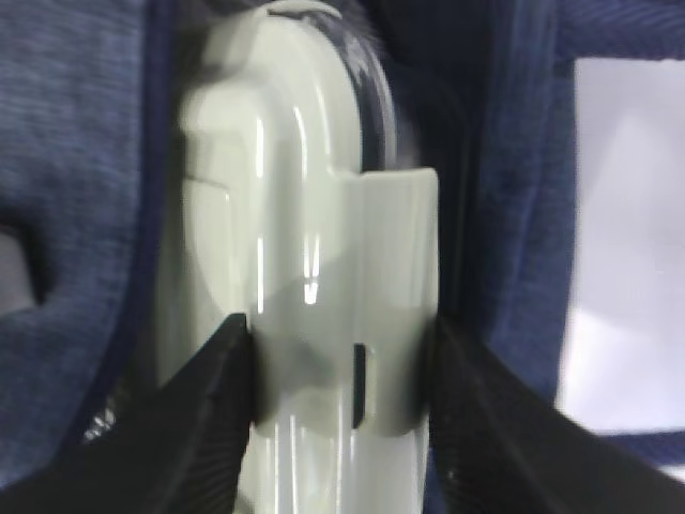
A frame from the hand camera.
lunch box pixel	column 309, row 214
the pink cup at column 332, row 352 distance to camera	Not visible.
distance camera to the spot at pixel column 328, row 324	0.098 m.
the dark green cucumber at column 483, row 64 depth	Not found.
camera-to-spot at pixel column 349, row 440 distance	0.102 m.
